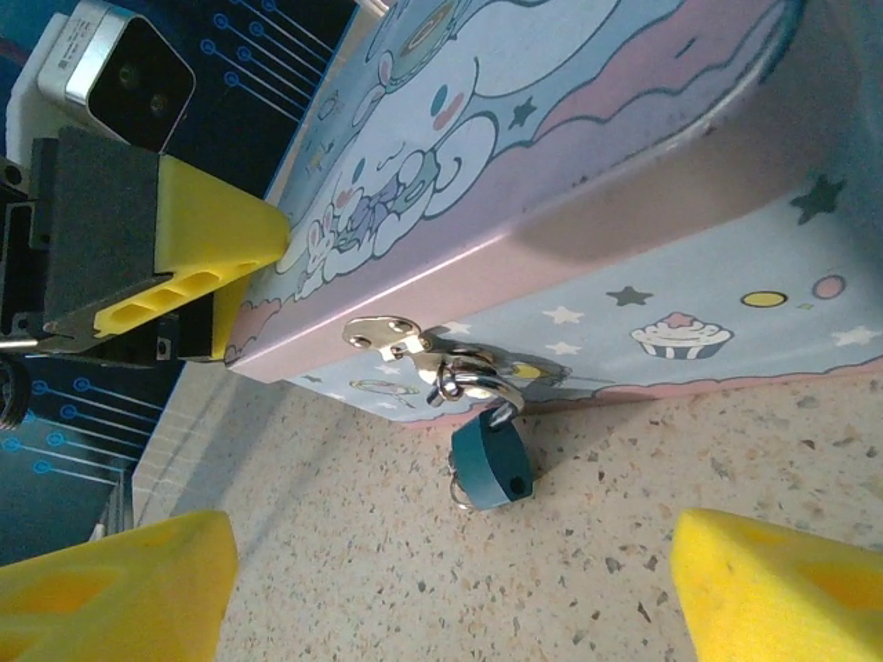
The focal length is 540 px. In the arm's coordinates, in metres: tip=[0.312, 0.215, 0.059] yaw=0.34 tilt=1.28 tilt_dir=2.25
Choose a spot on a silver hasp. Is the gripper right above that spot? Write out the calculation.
Silver hasp: pixel (391, 335)
Spot straight below the gripper: (624, 587)
Offset right in the image ≈ -0.008 m
Offset up in the image ≈ 0.044 m
Image right, in the arm's axes = (cos(yaw), sin(yaw)) = (cos(0.34), sin(0.34)) = (0.943, 0.333)
Image up, in the arm's axes = (-sin(yaw), cos(yaw)) = (-0.333, 0.943)
Move = offset right * image right + offset up * image up = -0.008 * (0.943, 0.333) + 0.044 * (-0.333, 0.943) = (-0.022, 0.039) m
New position = tip + move = (0.312, 0.215) + (-0.022, 0.039) = (0.290, 0.254) m
Distance to move = sqrt((-0.022)^2 + 0.039^2) = 0.045 m
Lined up (within 0.02 m)? 0.045 >= 0.02, so no
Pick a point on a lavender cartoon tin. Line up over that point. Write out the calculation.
Lavender cartoon tin: pixel (649, 235)
Spot straight below the gripper: (624, 587)
Offset right in the image ≈ 0.052 m
Offset up in the image ≈ 0.026 m
Image right, in the arm's axes = (cos(yaw), sin(yaw)) = (cos(0.34), sin(0.34)) = (0.943, 0.333)
Image up, in the arm's axes = (-sin(yaw), cos(yaw)) = (-0.333, 0.943)
Move = offset right * image right + offset up * image up = 0.052 * (0.943, 0.333) + 0.026 * (-0.333, 0.943) = (0.040, 0.042) m
New position = tip + move = (0.312, 0.215) + (0.040, 0.042) = (0.352, 0.257) m
Distance to move = sqrt(0.040^2 + 0.042^2) = 0.058 m
Lined up to begin with (within 0.02 m)? 0.058 >= 0.02, so no
